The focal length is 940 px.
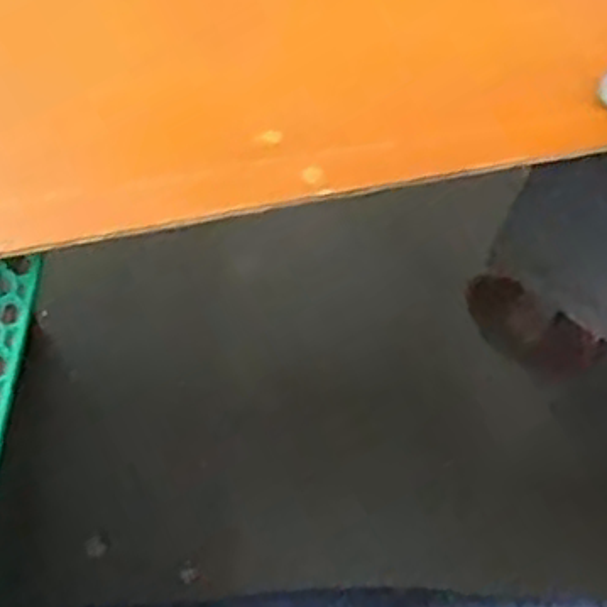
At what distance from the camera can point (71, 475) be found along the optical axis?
0.948 m

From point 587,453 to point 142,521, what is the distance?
49.8cm

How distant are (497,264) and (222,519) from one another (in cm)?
39.1

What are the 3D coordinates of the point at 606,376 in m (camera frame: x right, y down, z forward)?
(0.337, 0.077, 1.100)

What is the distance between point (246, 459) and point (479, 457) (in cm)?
26.7

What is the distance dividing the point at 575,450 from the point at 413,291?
0.251 meters

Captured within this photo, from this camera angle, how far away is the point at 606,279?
0.878m

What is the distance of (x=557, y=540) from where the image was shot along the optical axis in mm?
1105

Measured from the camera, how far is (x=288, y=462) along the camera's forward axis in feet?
3.488

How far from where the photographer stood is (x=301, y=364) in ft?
3.532

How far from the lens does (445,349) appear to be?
43.41 inches

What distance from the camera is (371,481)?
108.8 cm

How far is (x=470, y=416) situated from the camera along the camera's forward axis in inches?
43.58

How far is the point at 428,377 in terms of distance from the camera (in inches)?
43.44

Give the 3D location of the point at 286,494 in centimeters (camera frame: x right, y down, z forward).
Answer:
(-2.0, 20.2, 105.7)

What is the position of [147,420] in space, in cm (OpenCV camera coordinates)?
(-16.4, 11.9, 100.5)

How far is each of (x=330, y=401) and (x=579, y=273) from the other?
0.326 meters

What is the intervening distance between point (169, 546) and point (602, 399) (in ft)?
1.648
